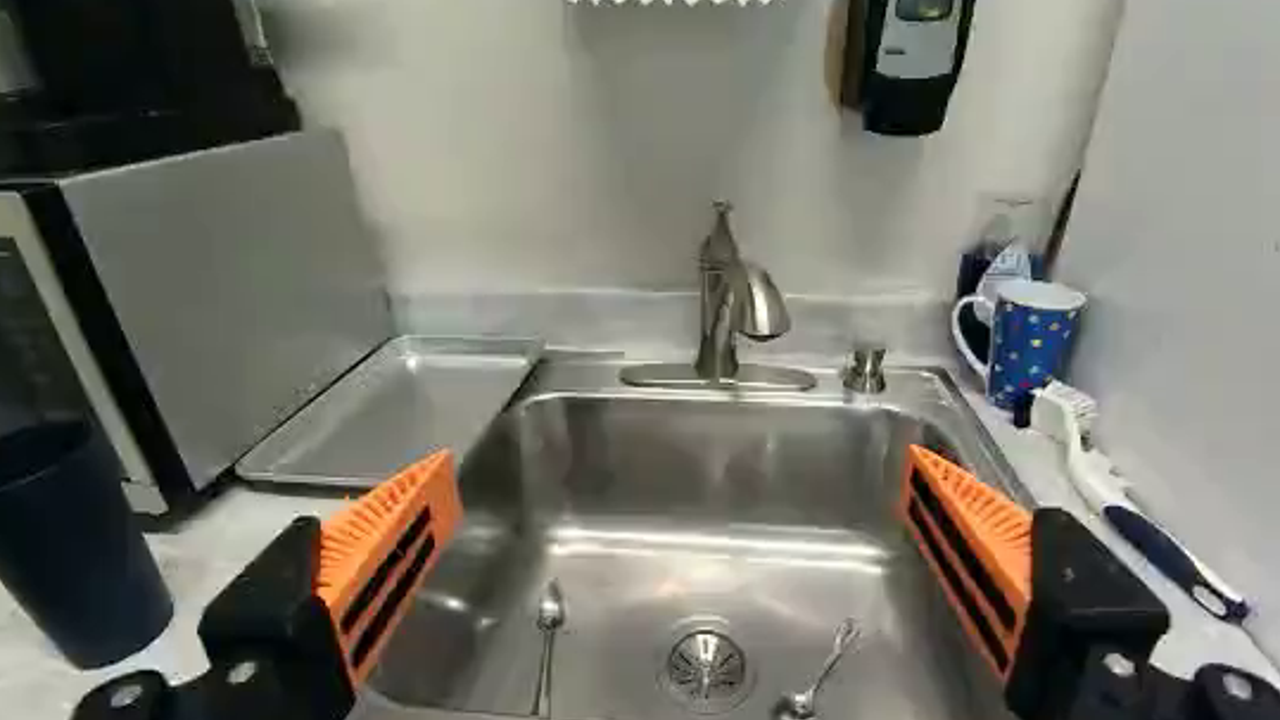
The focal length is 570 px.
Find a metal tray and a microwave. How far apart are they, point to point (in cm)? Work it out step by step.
Metal tray: at (428, 393), depth ≈ 75.1 cm
Microwave: at (169, 300), depth ≈ 49.8 cm
Offset across the image ≈ 16.3 cm
Depth offset = 75.1 − 49.8 = 25.3 cm
Total distance = √(offset across the image² + depth offset²) = √(16.3² + 25.3²) = 30.1 cm
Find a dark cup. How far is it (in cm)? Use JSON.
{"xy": [39, 502], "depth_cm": 34.5}
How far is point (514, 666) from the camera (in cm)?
62.6
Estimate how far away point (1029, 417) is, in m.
0.655
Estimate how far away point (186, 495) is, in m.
0.526
